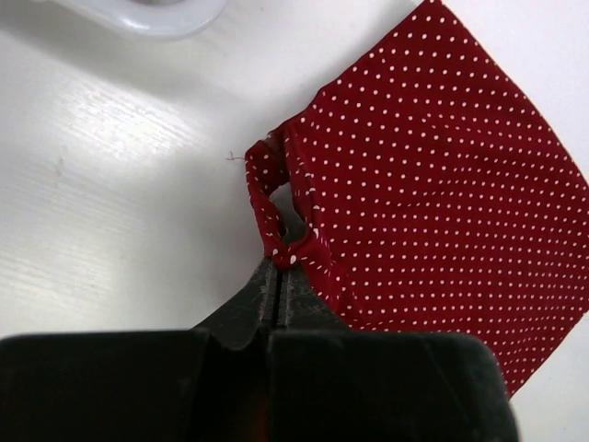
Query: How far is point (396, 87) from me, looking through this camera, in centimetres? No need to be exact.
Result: 27 centimetres.
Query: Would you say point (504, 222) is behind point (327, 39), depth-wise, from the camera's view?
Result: Yes.
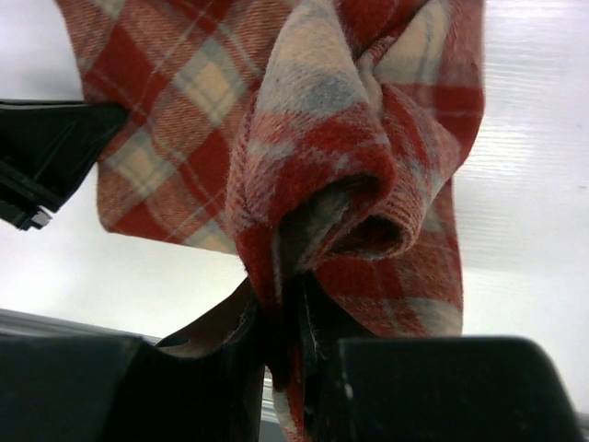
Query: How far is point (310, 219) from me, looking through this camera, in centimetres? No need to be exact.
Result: 13 centimetres.
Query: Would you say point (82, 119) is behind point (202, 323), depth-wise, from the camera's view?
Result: Yes.
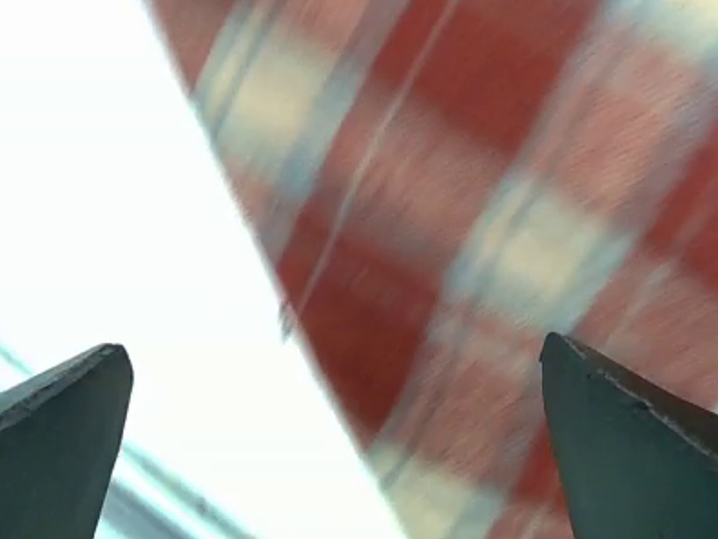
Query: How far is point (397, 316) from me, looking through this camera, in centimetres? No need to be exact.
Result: 23 centimetres.
